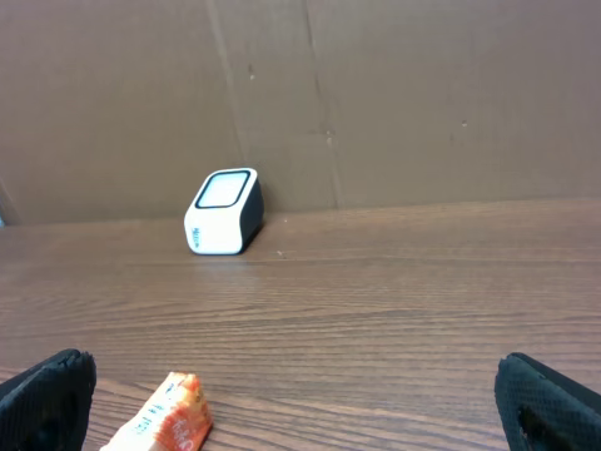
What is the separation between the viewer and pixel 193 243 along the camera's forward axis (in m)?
0.58

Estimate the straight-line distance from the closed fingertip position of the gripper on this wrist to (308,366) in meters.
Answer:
0.27

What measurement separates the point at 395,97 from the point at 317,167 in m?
0.16

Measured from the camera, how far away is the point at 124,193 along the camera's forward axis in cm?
79.1

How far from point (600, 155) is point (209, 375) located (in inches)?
21.02

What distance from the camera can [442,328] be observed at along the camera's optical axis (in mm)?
363

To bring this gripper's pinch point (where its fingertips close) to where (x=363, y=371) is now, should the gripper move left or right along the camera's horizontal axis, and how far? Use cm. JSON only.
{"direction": "right", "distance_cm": 5.2}

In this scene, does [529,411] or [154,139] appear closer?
[529,411]

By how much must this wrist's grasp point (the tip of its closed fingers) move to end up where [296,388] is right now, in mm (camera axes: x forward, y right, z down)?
(239, -4, 100)

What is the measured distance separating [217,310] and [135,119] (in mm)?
418

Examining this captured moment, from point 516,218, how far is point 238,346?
380 mm

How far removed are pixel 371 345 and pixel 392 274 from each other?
0.370 feet

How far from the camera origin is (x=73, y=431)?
8.8cm

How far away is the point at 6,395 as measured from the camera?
7.0 centimetres

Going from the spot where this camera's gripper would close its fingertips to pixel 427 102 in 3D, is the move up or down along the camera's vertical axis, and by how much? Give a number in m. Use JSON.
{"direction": "up", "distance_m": 0.201}

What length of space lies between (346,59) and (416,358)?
402 millimetres

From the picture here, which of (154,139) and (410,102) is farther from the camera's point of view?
(154,139)

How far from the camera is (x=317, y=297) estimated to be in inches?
17.49

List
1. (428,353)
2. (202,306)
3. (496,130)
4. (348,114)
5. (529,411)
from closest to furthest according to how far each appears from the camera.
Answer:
1. (529,411)
2. (428,353)
3. (202,306)
4. (496,130)
5. (348,114)

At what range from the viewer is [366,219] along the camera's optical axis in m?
0.60

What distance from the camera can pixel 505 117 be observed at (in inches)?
20.64

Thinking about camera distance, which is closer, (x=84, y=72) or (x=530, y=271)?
(x=530, y=271)

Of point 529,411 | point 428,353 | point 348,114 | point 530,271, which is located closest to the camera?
point 529,411

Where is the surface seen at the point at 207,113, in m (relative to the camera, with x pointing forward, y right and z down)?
(0.655, -0.150, -0.181)

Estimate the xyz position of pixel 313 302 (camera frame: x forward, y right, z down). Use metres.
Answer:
(0.436, 0.014, 0.083)

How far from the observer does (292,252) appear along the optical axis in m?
0.55

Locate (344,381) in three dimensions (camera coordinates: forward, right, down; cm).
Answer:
(33.1, 3.6, 12.7)
